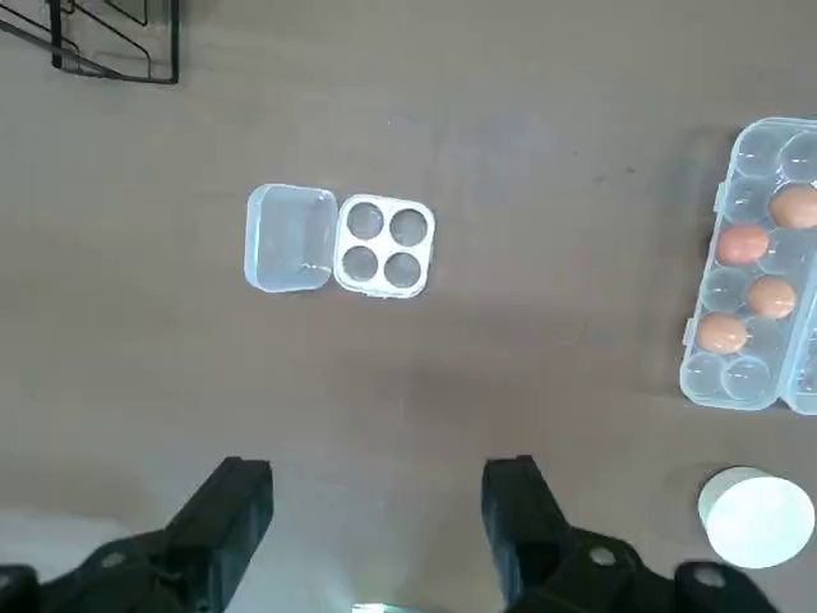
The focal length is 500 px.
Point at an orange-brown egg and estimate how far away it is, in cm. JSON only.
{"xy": [770, 296], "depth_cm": 50.6}
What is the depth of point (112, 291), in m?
0.58
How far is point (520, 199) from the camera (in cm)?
54.2
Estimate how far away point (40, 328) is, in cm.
59.9
